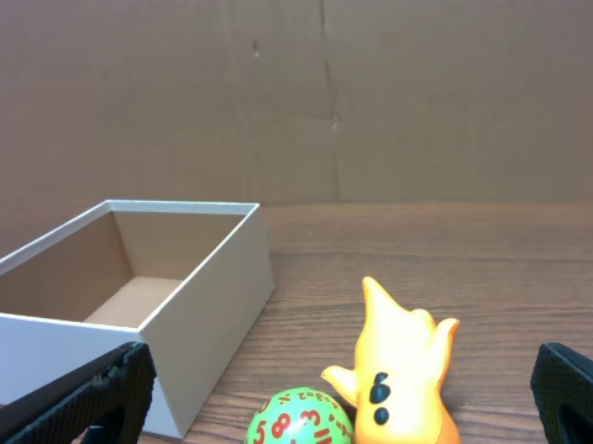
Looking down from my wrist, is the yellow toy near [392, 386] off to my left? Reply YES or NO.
NO

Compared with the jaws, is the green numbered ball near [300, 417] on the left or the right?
left

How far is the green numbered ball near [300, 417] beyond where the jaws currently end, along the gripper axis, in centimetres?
8.3

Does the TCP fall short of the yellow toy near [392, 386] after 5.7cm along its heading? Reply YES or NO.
YES

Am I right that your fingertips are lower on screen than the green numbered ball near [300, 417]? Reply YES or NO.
NO

